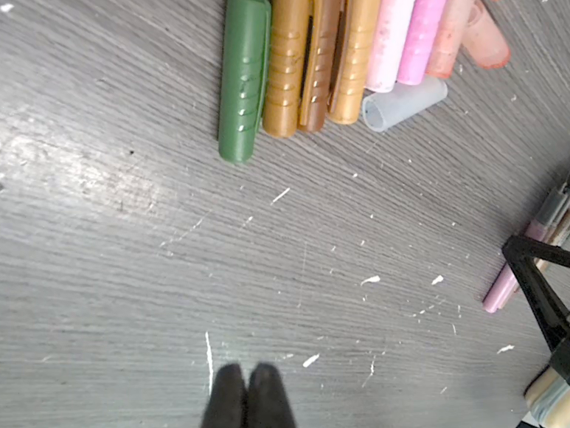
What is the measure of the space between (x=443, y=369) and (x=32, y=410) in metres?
0.36

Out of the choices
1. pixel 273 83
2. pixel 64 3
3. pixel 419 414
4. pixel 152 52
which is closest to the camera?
pixel 64 3

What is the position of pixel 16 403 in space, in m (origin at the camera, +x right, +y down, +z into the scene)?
(-0.108, 0.069, 0.206)

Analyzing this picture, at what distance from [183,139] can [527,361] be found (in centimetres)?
57.6

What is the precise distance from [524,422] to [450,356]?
47.3cm

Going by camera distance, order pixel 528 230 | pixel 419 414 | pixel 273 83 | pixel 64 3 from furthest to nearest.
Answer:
pixel 419 414, pixel 528 230, pixel 273 83, pixel 64 3

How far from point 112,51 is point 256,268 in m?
0.13

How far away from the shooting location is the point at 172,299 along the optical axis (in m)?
0.22

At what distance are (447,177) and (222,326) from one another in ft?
0.48

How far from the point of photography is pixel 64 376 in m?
0.21

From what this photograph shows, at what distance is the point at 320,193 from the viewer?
0.776 ft

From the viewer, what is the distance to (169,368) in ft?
0.82

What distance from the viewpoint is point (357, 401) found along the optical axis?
0.41 meters

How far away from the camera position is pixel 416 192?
0.929ft

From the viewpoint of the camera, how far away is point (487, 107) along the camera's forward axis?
27.4 cm

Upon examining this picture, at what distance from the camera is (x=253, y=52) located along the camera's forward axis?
15.5cm

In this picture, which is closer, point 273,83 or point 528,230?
point 273,83

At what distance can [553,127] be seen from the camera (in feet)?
1.09

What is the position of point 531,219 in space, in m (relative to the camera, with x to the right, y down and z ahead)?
(0.184, 0.000, 0.400)

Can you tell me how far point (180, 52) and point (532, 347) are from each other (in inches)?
22.60

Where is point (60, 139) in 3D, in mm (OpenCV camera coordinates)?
(-70, -22, 148)

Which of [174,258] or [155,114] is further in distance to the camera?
[174,258]

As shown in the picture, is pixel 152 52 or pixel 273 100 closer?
pixel 152 52
